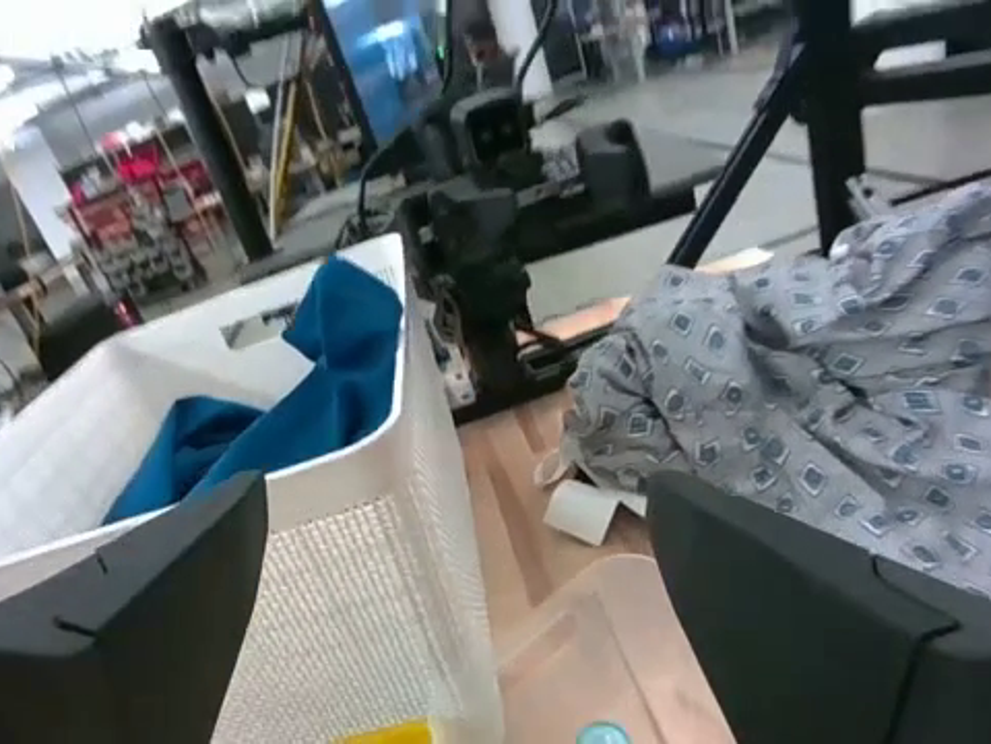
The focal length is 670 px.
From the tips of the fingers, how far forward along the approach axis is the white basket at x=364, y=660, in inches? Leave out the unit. 5.9
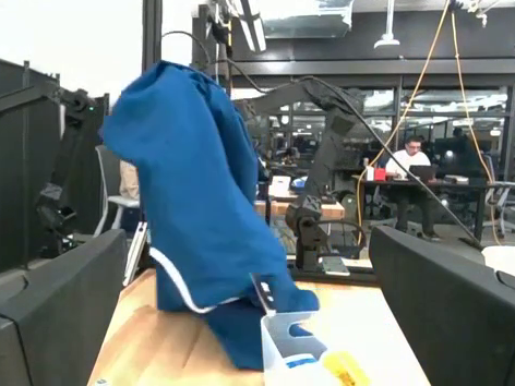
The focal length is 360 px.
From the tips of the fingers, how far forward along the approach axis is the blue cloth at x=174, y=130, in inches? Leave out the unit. 13.9
